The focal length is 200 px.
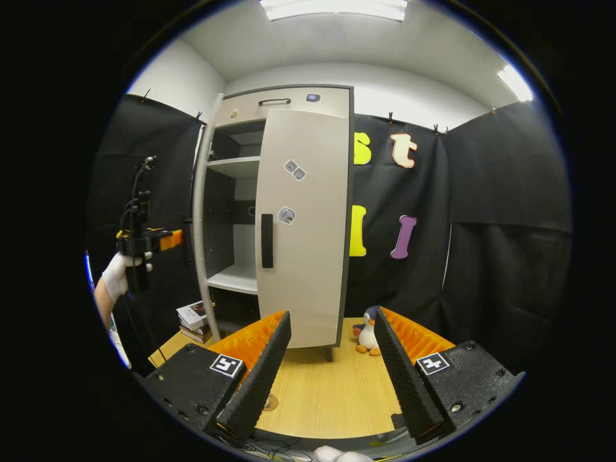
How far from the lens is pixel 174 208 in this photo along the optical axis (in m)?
1.033

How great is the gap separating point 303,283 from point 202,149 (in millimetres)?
631

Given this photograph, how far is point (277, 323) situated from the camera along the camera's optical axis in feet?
0.419

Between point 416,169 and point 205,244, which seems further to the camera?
point 416,169

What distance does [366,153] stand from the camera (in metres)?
1.107

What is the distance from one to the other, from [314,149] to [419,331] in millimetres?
540

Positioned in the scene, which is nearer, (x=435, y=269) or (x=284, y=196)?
(x=284, y=196)

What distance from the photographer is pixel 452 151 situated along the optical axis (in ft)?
3.263

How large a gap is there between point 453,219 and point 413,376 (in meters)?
1.417

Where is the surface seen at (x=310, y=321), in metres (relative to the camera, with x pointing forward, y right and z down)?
(0.545, 0.001, 0.316)

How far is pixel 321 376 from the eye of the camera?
0.486 m

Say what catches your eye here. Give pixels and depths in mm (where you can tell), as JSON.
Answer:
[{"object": "penguin toy", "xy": [368, 331], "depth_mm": 633}, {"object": "booth wall", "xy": [494, 224]}, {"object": "cabinet", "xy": [274, 217], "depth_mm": 522}, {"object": "table", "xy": [326, 391]}]

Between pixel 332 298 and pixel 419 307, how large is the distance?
3.430 feet

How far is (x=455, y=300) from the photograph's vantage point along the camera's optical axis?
940 mm

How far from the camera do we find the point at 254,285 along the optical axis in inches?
26.66

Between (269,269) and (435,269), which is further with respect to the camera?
(435,269)

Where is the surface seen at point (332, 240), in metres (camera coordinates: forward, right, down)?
(0.531, 0.067, 0.029)

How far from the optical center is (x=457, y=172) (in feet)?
3.224
